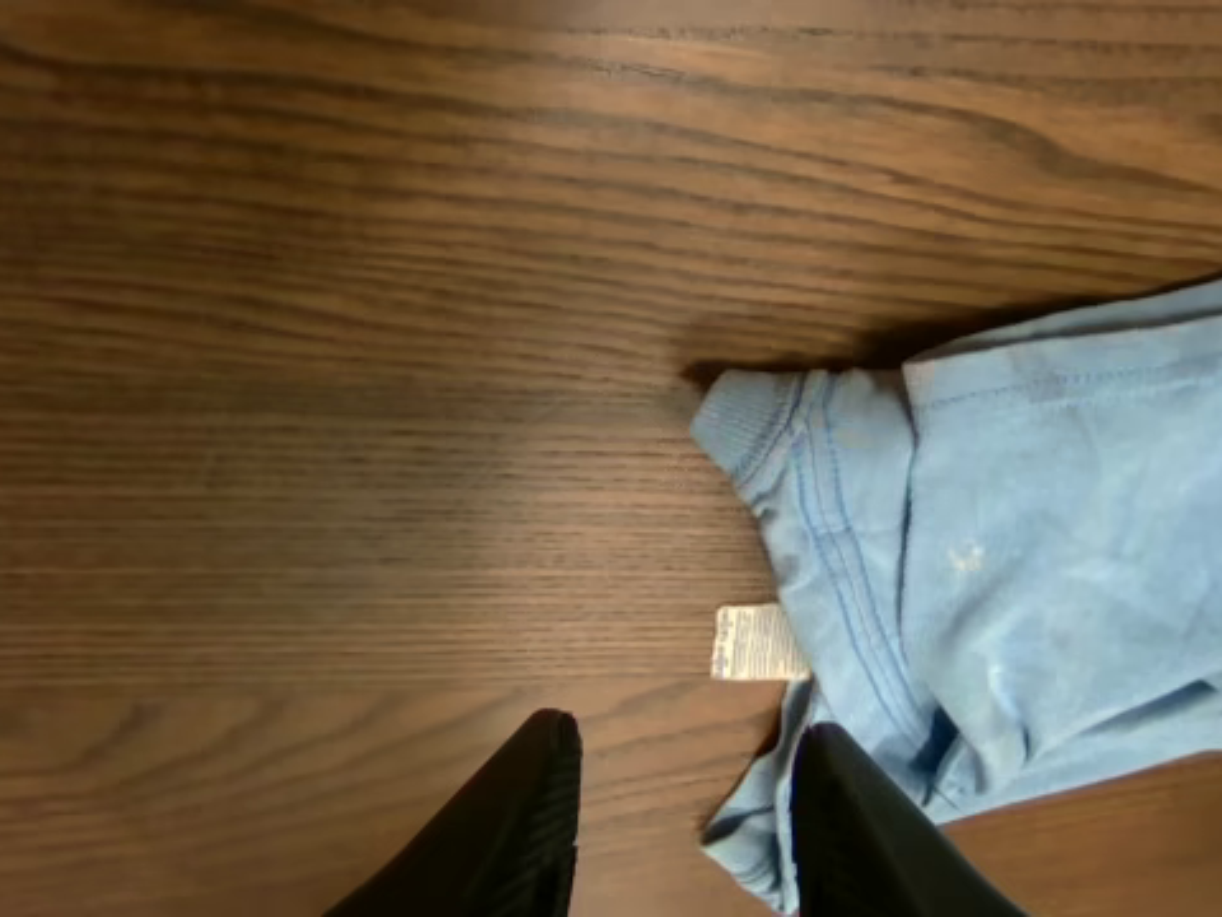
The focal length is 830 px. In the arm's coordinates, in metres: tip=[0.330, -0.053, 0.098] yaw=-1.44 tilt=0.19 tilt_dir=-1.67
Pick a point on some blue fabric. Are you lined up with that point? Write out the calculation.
Blue fabric: pixel (1134, 533)
Going straight down, the gripper lands at: (601, 384)
Gap right in the image ≈ 0.134 m
Gap up in the image ≈ -0.042 m
Image right, in the arm's axes = (cos(yaw), sin(yaw)) = (cos(-1.44), sin(-1.44)) = (0.130, -0.991)
Image up, in the arm's axes = (-sin(yaw), cos(yaw)) = (0.991, 0.130)
Move = gap right × image right + gap up × image up = 0.134 × (0.130, -0.991) + (-0.042) × (0.991, 0.130) = (-0.024, -0.138) m
Goal = tip + move = (0.330, -0.053) + (-0.024, -0.138) = (0.306, -0.191) m
Distance to move = √((-0.024)² + (-0.138)²) = 0.140 m
Lined up (within 0.02 m)? 0.140 ≥ 0.02, so no
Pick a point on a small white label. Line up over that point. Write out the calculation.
Small white label: pixel (754, 648)
Going straight down, the gripper lands at: (601, 384)
Gap right in the image ≈ 0.040 m
Gap up in the image ≈ -0.084 m
Image right, in the arm's axes = (cos(yaw), sin(yaw)) = (cos(-1.44), sin(-1.44)) = (0.130, -0.991)
Image up, in the arm's axes = (-sin(yaw), cos(yaw)) = (0.991, 0.130)
Move = gap right × image right + gap up × image up = 0.040 × (0.130, -0.991) + (-0.084) × (0.991, 0.130) = (-0.078, -0.051) m
Goal = tip + move = (0.330, -0.053) + (-0.078, -0.051) = (0.252, -0.104) m
Distance to move = √((-0.078)² + (-0.051)²) = 0.093 m
Already lined up (within 0.02 m)? 0.093 ≥ 0.02, so no
